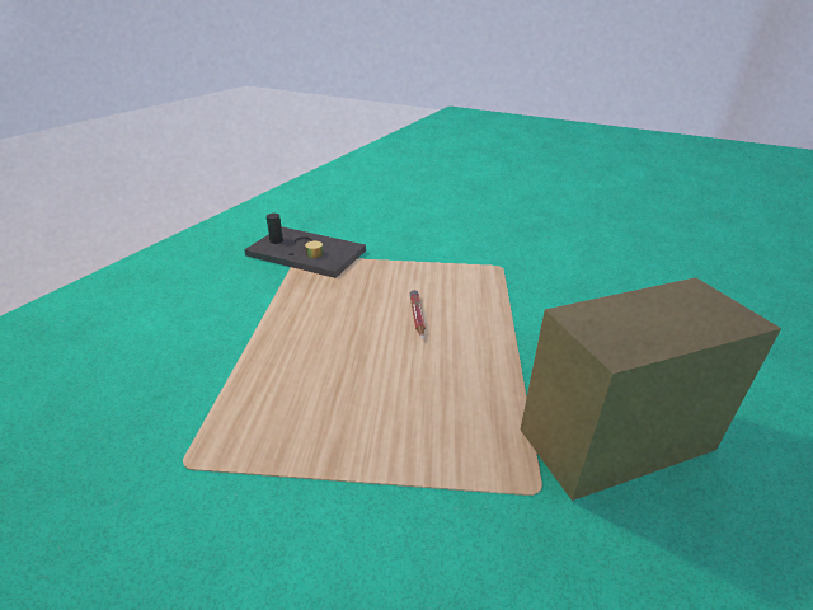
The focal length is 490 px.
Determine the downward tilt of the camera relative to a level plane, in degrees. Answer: 33
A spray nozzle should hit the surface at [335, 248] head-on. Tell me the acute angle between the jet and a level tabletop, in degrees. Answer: 90
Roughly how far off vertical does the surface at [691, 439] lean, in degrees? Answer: 0
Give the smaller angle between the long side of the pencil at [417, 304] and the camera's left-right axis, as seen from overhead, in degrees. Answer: 85
